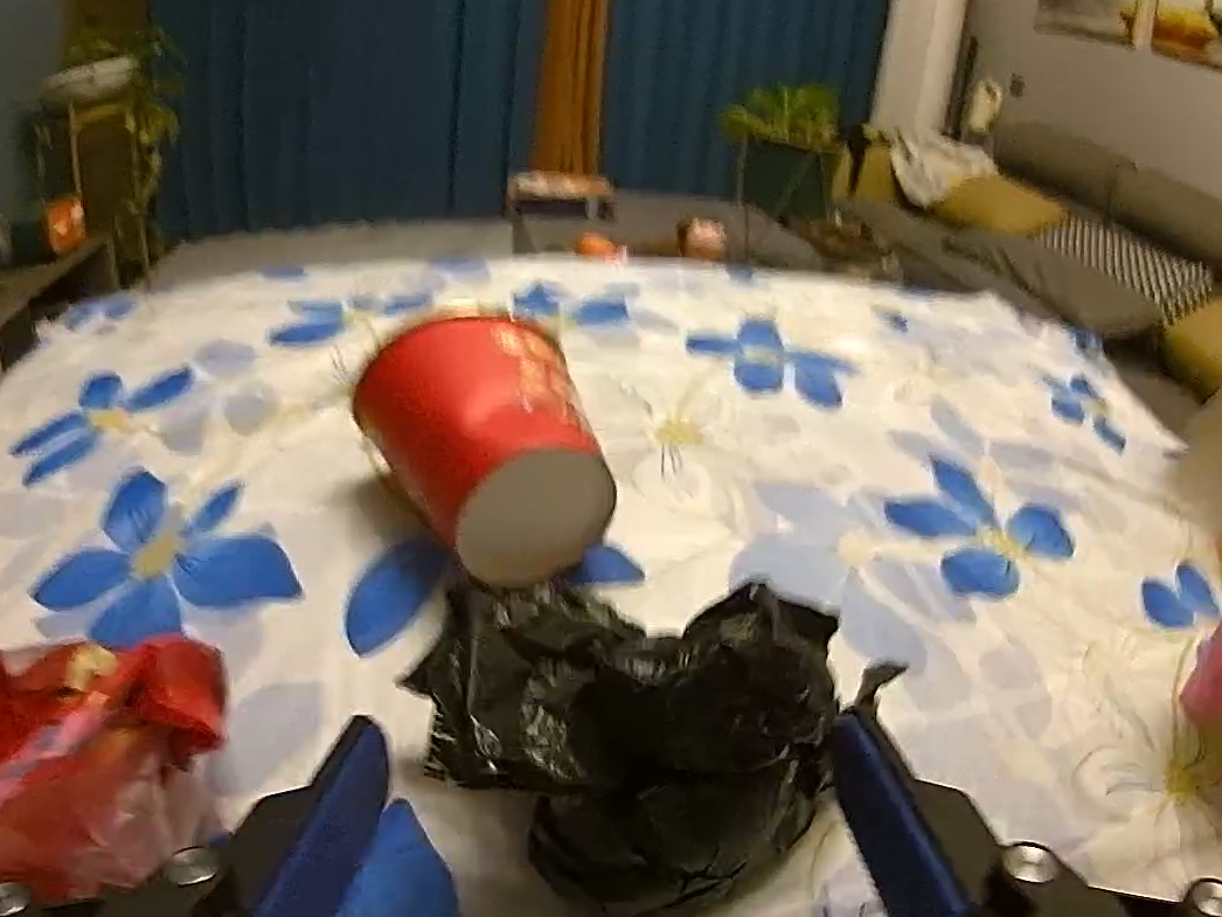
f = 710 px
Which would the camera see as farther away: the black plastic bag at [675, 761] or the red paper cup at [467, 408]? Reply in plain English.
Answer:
The red paper cup lies farther out.
